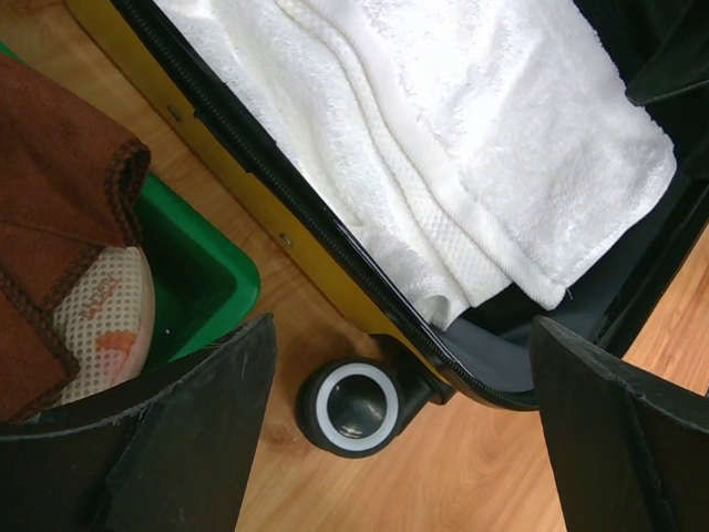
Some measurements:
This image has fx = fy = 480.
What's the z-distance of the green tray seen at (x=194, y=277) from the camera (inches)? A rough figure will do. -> 10 inches.
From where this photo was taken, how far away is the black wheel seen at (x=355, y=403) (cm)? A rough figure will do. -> 26 centimetres.
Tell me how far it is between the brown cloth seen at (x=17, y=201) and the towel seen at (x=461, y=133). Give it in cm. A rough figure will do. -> 22 centimetres.
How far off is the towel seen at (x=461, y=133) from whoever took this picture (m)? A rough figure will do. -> 0.27 metres.
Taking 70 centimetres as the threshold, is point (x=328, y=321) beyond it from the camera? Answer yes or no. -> No.
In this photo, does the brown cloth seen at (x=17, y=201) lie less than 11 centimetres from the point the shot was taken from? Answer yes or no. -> No.
